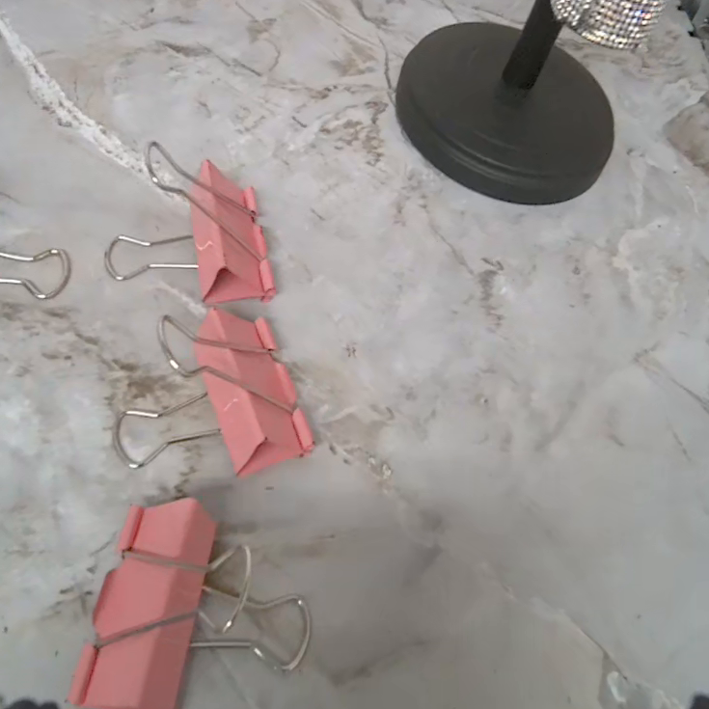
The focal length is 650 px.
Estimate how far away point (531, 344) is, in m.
0.264
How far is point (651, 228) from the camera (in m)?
0.315
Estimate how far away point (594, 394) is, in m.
0.257
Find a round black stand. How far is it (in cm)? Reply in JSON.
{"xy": [526, 145], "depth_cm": 29.9}
